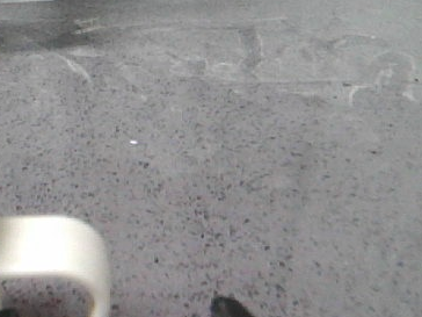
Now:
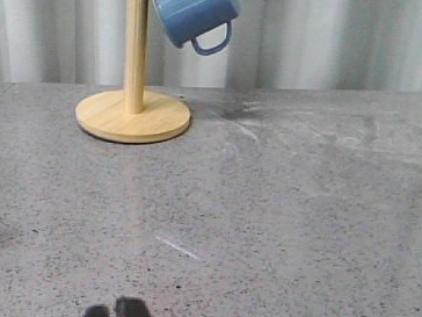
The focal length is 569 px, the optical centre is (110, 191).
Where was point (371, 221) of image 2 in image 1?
[264, 214]
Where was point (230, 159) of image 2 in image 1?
[43, 119]
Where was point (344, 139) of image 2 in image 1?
[216, 67]
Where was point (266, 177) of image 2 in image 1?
[97, 146]
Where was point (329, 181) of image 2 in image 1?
[196, 143]
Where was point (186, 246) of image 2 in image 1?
out of view
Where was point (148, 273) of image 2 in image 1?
out of view
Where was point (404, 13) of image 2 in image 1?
out of view
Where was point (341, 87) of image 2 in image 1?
out of view
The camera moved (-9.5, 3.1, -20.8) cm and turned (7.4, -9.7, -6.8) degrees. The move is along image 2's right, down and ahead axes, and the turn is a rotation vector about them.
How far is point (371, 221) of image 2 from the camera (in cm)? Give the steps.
Same point in image 1: (264, 214)
Lens distortion: small
Corrected for the turn = (264, 214) rotated by (-7.4, 9.7, 6.8) degrees = (368, 318)
Parallax in y = 318 − 221 = 97 px
Pixels from centre = 318 − 191 = 127 px
Depth = (focal length × move down − pixels from centre × move ahead) / parallax = (569 × 3.1 − 127 × (-20.8)) / 97 = (1763.9 − (-2641.6)) / 97 = 4405.5 / 97 = 45.4 cm
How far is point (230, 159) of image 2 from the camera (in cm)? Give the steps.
Same point in image 1: (43, 119)
Lens distortion: small
Corrected for the turn = (43, 119) rotated by (-7.4, 9.7, 6.8) degrees = (144, 191)
Parallax in x = 144 − 230 = -86 px
Pixels from centre = 144 − 110 = 34 px
Depth = (focal length × move right − pixels from centre × move ahead) / parallax = (569 × (-9.5) − 34 × (-20.8)) / (-86) = (-5405.5 − (-707.2)) / (-86) = -4698.3 / (-86) = 54.6 cm
